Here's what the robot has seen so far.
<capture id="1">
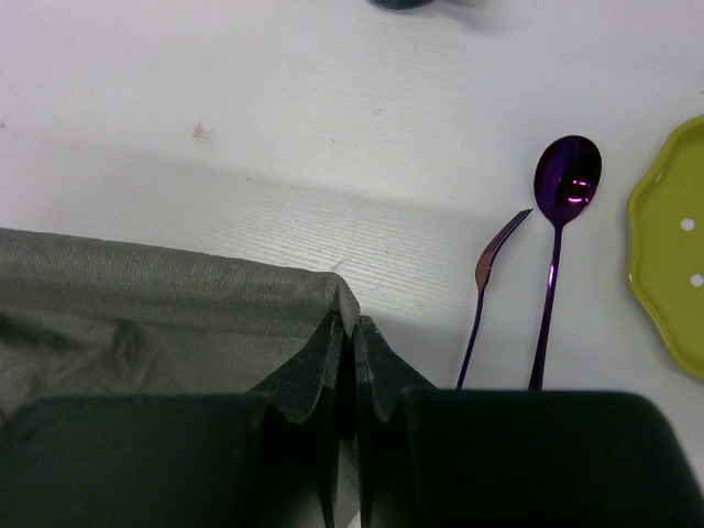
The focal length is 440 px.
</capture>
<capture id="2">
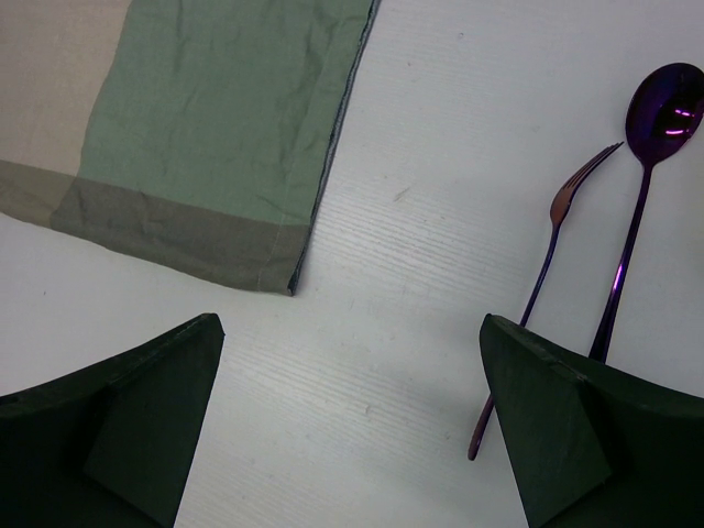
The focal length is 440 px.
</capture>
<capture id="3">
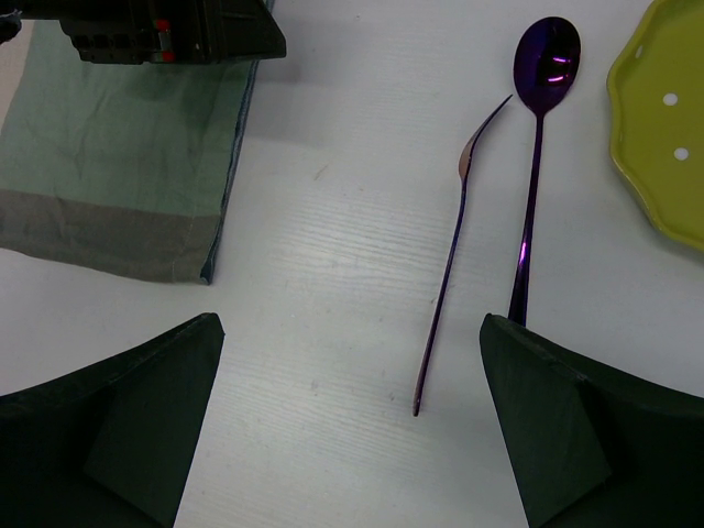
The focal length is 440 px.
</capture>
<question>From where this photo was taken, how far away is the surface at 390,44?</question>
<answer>Roughly 30.7 cm</answer>
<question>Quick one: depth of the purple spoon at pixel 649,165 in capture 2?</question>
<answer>Roughly 25.8 cm</answer>
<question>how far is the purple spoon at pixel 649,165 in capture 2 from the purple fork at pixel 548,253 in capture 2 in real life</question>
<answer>Roughly 7.8 cm</answer>
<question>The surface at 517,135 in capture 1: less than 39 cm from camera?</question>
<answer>Yep</answer>
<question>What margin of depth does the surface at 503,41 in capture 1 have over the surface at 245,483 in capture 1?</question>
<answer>Roughly 27.4 cm</answer>
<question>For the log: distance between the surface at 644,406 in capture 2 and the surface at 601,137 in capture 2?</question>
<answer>Roughly 25.2 cm</answer>
